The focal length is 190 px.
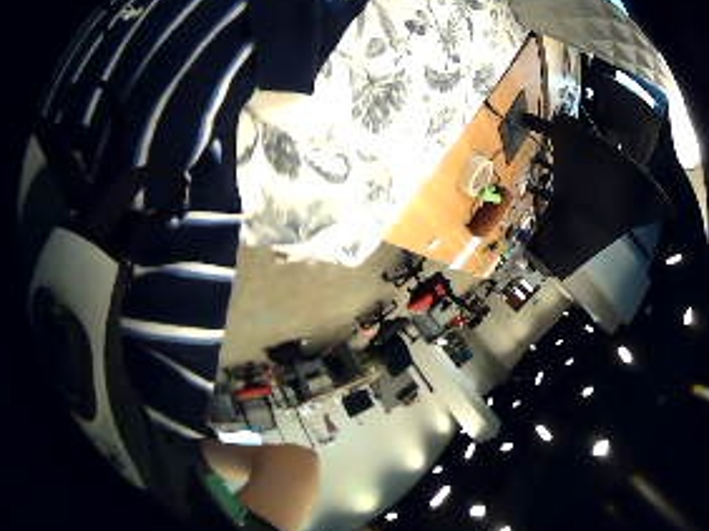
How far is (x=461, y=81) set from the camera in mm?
177

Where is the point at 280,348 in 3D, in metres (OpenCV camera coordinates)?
(-1.214, 1.402, 3.022)

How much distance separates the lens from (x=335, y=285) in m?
2.438

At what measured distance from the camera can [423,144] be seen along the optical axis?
0.782ft

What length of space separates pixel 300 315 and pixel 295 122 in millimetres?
2622

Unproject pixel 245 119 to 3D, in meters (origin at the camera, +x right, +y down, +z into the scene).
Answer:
(-0.101, -0.128, 0.129)

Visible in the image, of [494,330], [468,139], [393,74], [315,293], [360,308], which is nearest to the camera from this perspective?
[393,74]

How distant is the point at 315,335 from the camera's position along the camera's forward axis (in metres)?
3.235

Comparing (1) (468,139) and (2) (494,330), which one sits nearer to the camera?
(1) (468,139)

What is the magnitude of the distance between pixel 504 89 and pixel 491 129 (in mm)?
112

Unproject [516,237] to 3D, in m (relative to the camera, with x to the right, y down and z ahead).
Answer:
(1.194, -0.165, 1.154)

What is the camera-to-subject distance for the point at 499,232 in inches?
40.13

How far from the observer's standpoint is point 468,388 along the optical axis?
4768mm

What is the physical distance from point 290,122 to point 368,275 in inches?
99.74

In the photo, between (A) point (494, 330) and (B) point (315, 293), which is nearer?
(B) point (315, 293)

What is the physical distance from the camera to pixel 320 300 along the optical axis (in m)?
2.519

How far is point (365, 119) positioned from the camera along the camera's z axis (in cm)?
18.0

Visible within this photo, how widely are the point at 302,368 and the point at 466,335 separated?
189.70 inches

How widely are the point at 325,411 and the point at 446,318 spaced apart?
14.483 feet

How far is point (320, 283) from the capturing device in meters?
2.256

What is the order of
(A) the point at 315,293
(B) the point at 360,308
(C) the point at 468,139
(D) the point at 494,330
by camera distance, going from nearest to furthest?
(C) the point at 468,139, (A) the point at 315,293, (B) the point at 360,308, (D) the point at 494,330

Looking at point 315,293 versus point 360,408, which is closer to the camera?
point 315,293

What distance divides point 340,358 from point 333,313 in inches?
71.50
